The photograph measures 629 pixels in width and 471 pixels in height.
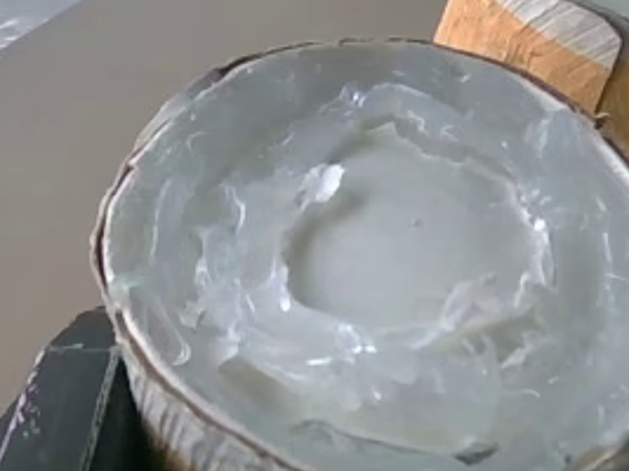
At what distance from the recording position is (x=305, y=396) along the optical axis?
0.223 feet

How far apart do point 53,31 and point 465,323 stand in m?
0.22

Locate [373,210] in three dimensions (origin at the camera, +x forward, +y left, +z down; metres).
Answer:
(0.085, -0.005, -0.002)

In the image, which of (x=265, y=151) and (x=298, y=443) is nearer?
(x=298, y=443)

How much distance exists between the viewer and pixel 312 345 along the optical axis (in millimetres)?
72

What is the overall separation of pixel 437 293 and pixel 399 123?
2.2cm

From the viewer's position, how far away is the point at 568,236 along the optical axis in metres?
0.08

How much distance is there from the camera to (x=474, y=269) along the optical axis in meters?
0.08

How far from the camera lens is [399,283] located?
78 millimetres

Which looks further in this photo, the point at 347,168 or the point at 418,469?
the point at 347,168

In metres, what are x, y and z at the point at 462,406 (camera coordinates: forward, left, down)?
(0.069, -0.011, 0.013)

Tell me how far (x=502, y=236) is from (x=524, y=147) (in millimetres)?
12

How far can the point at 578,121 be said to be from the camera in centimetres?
9.3

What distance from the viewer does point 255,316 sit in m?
0.07

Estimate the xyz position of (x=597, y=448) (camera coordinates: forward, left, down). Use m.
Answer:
(0.067, -0.020, 0.015)

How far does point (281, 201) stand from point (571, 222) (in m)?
0.03

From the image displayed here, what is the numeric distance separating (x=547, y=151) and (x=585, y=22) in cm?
5.2

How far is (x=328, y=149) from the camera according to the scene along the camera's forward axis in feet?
0.29

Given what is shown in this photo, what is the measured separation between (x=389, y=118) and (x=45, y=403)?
43mm

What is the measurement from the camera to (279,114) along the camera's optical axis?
92mm
